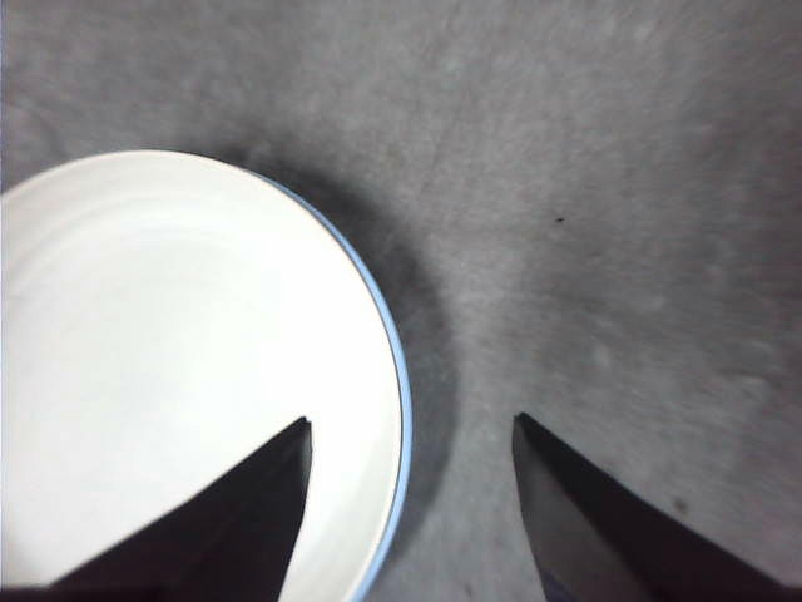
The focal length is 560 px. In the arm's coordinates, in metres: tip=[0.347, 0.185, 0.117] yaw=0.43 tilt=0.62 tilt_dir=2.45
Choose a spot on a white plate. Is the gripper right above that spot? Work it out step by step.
White plate: pixel (188, 310)
Going straight down, the gripper lands at: (481, 422)
Offset right in the picture ≈ -0.116 m
Offset up in the picture ≈ 0.041 m
Picture right, in the arm's axes = (cos(yaw), sin(yaw)) = (cos(0.43), sin(0.43)) = (0.909, 0.417)
Picture up, in the arm's axes = (-sin(yaw), cos(yaw)) = (-0.417, 0.909)
Move = offset right × picture right + offset up × picture up = -0.116 × (0.909, 0.417) + 0.041 × (-0.417, 0.909) = (-0.123, -0.011) m
Target = tip + move = (0.347, 0.185) + (-0.123, -0.011) = (0.224, 0.174) m
Distance to move = √((-0.123)² + (-0.011)²) = 0.123 m
Lined up (within 0.02 m)? 0.123 ≥ 0.02, so no
